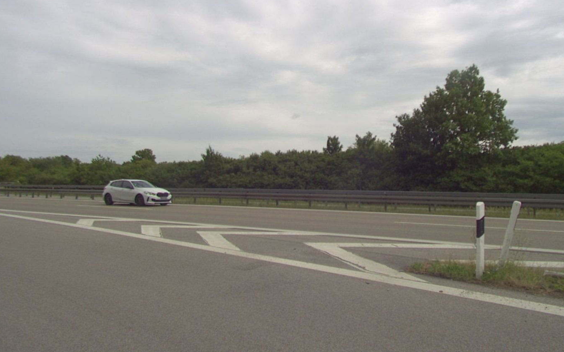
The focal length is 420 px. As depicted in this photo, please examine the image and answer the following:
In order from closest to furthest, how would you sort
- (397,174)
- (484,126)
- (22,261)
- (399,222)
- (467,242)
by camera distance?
(22,261), (467,242), (399,222), (484,126), (397,174)

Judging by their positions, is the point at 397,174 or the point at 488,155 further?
the point at 397,174

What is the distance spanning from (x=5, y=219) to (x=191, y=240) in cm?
984

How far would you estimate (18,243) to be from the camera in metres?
9.73

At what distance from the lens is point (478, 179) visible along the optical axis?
113 feet

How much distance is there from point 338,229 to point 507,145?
3119 centimetres

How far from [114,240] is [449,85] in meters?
35.1

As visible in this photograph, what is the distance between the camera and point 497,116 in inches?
1452

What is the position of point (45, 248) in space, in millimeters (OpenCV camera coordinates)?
(-5060, 1503, 9102)

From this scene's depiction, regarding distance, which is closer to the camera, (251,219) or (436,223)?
(436,223)

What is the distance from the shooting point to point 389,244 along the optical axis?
9077 millimetres

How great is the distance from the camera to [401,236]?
10.1 metres

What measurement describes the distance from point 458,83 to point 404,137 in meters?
8.21

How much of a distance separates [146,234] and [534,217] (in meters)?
13.8

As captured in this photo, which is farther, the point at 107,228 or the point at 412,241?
the point at 107,228

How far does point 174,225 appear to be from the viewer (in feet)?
43.1

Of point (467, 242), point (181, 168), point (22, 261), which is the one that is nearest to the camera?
point (22, 261)

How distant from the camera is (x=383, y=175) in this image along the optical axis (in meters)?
40.5

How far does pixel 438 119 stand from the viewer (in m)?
38.8

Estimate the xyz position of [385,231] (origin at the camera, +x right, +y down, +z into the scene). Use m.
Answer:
(2.80, 1.47, 11.13)

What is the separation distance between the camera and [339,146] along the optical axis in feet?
151

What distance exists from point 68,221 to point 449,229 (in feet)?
41.5

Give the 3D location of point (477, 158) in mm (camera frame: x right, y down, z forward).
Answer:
(18521, -1597, 38808)
